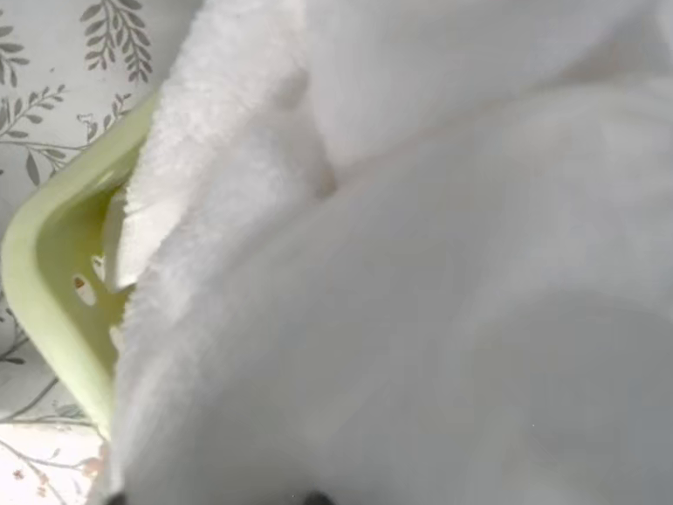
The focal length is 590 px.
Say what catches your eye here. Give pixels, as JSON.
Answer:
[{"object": "white towel", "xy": [545, 224]}]

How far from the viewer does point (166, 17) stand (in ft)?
0.621

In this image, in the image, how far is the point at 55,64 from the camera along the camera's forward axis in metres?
0.186

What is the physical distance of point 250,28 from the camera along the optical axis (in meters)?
0.107

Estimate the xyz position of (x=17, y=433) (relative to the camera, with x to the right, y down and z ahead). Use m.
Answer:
(-0.121, 0.064, 0.210)

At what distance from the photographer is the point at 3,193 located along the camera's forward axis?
192mm

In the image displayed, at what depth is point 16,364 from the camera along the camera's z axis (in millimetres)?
205

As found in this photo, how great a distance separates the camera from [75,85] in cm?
18.9

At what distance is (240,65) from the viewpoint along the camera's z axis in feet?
0.354

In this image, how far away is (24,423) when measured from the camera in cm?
21.0
